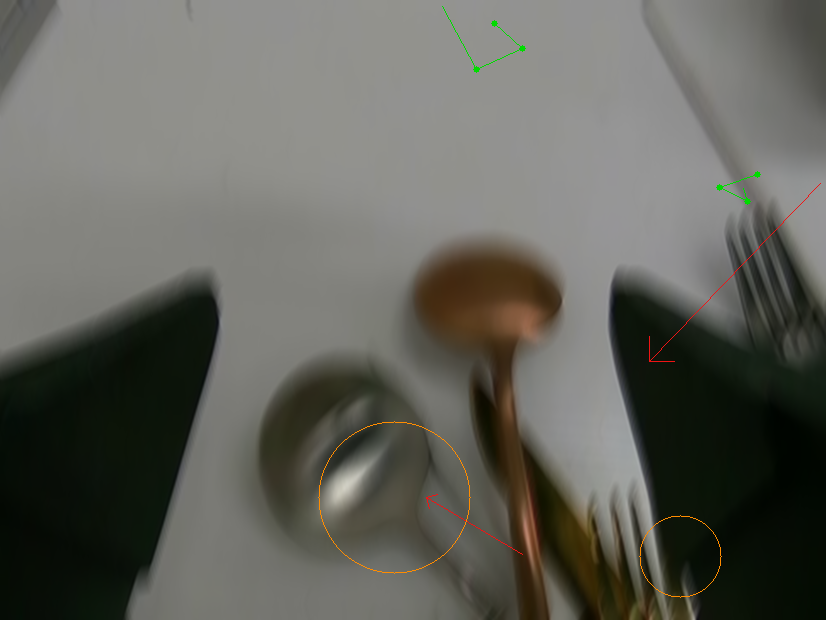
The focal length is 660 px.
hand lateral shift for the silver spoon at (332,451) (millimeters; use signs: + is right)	-22
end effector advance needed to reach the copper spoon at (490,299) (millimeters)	33
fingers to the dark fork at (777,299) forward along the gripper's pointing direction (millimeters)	40
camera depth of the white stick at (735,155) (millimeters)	258
